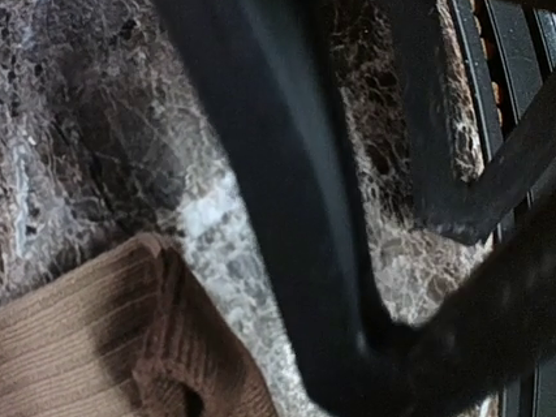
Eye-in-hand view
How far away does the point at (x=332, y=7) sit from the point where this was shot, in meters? 0.112 m.
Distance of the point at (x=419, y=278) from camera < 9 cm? No.
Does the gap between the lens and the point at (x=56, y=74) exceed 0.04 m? Yes.
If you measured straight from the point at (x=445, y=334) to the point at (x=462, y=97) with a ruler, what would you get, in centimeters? 10.2 cm.
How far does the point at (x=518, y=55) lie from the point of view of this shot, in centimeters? 13.7 cm.
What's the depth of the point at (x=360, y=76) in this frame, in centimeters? 11.3 cm.
